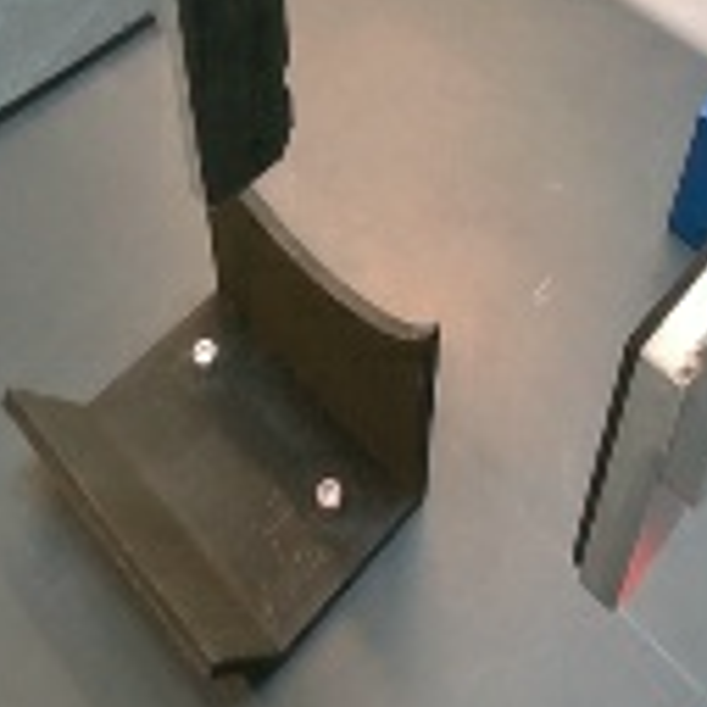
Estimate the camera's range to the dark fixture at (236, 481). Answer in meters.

0.337 m

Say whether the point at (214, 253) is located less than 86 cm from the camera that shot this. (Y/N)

Y

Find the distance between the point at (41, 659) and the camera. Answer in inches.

12.0 in

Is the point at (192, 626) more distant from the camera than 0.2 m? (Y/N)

Y

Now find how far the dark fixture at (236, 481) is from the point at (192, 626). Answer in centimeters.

7.0 cm

